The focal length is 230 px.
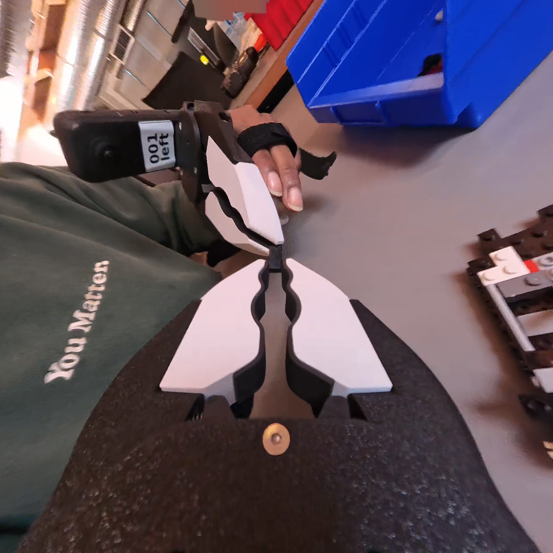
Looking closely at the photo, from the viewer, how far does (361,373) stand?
2.64 inches

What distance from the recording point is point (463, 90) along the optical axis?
0.141 meters

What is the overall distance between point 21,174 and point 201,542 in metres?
0.403

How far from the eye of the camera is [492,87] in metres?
0.149

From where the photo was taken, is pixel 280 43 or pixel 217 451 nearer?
pixel 217 451

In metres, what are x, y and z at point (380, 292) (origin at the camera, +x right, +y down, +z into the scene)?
(0.074, 0.011, 0.166)

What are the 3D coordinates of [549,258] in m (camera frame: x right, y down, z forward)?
(0.121, -0.008, 0.103)

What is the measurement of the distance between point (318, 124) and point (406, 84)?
0.767ft

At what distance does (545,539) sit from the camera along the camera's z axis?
79mm

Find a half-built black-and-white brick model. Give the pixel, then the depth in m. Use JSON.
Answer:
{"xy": [517, 302], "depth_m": 0.109}

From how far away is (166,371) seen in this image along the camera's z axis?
68 millimetres

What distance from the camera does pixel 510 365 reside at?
0.340ft

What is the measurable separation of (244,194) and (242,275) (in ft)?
0.192

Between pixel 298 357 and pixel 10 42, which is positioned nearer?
pixel 298 357

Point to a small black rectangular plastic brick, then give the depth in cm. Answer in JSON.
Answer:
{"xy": [275, 259], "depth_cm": 13.9}

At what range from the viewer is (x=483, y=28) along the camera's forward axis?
4.88 inches

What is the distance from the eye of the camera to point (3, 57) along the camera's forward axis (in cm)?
258.3

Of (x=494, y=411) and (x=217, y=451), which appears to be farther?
(x=494, y=411)
